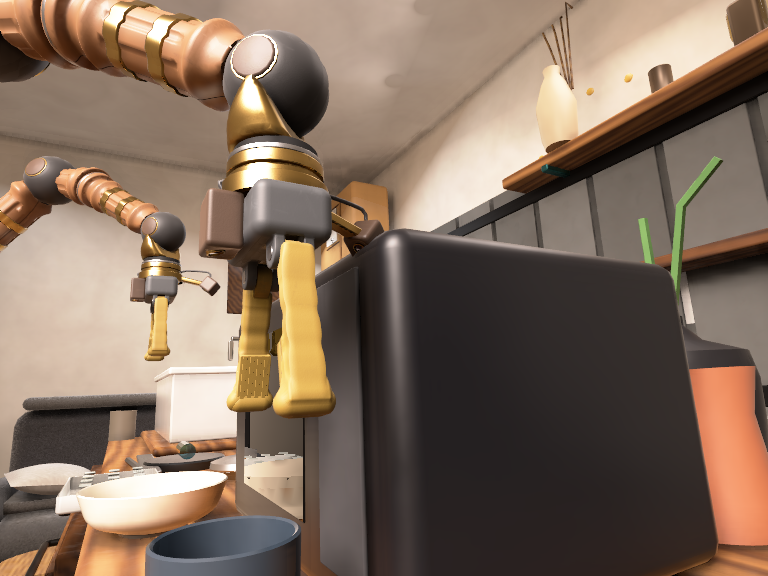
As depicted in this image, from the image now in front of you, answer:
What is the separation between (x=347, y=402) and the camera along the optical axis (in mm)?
344

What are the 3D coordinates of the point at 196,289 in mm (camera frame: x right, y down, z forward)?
(-1344, 11, 3403)

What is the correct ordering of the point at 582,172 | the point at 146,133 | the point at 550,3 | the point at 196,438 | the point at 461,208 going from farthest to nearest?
the point at 146,133 > the point at 461,208 > the point at 550,3 > the point at 582,172 > the point at 196,438

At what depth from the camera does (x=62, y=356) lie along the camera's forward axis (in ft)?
9.66

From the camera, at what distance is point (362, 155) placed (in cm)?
349.5

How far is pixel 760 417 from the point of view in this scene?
0.66 m

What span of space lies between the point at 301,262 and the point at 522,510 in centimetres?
22.7

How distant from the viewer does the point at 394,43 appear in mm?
2373

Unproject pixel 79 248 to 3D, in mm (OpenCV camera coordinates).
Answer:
(-1992, -258, 3106)

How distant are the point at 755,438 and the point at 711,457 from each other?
0.169ft

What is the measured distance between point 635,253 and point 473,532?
5.531 feet

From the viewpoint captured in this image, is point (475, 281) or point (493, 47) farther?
point (493, 47)

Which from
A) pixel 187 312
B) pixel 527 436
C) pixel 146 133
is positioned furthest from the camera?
pixel 187 312

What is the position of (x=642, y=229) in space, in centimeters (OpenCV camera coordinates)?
(33.7, -7.6, 62.0)

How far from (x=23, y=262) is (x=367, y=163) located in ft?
7.72

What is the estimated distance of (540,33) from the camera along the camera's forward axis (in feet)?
7.70

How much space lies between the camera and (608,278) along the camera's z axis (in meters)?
0.42

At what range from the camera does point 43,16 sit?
361mm

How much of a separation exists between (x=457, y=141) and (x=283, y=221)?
2.83 m

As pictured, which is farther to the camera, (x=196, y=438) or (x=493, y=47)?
(x=493, y=47)

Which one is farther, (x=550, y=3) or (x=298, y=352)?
(x=550, y=3)

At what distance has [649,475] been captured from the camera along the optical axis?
0.40m

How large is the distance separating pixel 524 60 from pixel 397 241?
8.225 feet
